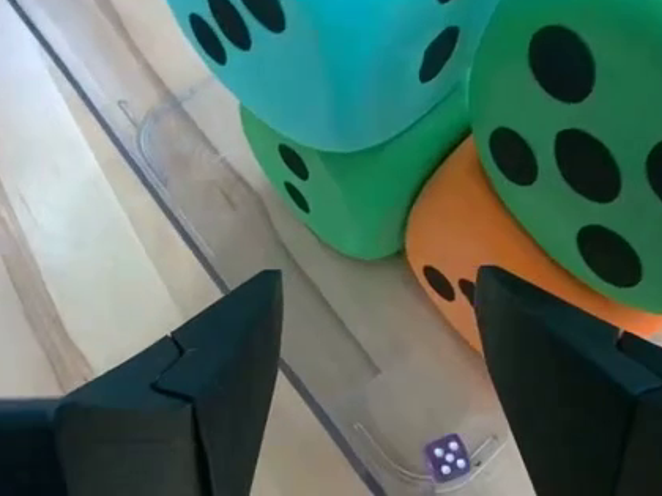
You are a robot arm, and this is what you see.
Given that the blue die seen at (334, 16) won't move, must the tiny purple die seen at (446, 455) go left or right to reach it?
Answer:
Left
Tell me if the tiny purple die seen at (446, 455) is up or down from the blue die seen at (334, 16) in this photo.
Answer:
Down
If the blue die seen at (334, 16) stays put, does the tiny purple die seen at (446, 455) need a nudge closer to the camera or farther from the camera to meet it?
Answer:
Closer
